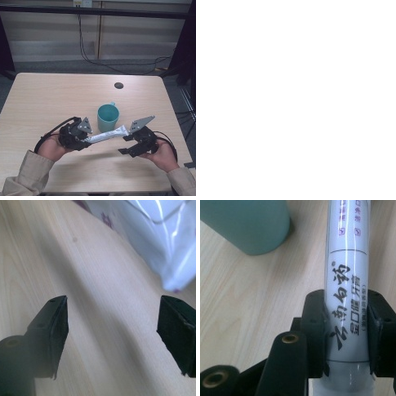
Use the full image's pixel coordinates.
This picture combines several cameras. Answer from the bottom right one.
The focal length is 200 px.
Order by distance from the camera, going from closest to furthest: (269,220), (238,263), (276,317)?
(269,220)
(276,317)
(238,263)

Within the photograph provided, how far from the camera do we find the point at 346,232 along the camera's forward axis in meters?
0.09

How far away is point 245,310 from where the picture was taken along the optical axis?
20.8 cm

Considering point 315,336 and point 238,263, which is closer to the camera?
point 315,336

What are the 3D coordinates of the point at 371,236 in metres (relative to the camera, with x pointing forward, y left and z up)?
(0.202, -0.077, 0.064)

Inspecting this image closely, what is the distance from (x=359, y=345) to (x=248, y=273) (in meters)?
0.16

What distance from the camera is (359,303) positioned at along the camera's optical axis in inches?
3.47

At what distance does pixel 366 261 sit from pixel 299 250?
0.427 feet

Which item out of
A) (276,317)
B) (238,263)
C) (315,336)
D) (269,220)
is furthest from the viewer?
(238,263)

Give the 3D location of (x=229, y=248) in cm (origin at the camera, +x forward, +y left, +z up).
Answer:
(22.8, 7.3, 5.4)

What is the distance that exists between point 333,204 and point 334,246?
22mm

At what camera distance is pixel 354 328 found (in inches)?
3.41

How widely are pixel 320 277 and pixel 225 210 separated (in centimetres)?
10.1

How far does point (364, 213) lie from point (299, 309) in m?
0.12

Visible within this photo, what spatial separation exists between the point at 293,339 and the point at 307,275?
0.14 meters

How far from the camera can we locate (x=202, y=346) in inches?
8.18

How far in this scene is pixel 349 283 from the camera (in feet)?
0.29

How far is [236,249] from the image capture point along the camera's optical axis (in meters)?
0.23

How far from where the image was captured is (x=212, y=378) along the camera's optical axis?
2.47 inches

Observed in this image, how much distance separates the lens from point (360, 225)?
0.296 ft

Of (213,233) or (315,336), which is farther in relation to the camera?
(213,233)

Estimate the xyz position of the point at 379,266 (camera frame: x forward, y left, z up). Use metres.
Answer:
(0.193, -0.082, 0.031)

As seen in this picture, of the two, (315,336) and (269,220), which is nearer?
(315,336)
